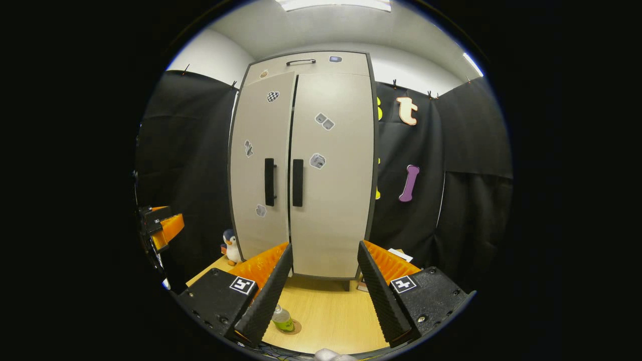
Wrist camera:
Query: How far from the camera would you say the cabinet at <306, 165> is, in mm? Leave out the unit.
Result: 411
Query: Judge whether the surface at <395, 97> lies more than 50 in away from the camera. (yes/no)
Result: no
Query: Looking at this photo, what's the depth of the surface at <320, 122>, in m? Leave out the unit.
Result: 0.385
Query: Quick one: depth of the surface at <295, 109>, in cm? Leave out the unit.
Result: 37.8
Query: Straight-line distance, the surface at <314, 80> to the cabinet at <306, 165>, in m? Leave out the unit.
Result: 0.334
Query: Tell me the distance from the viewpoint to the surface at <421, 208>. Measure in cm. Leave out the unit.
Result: 89.9
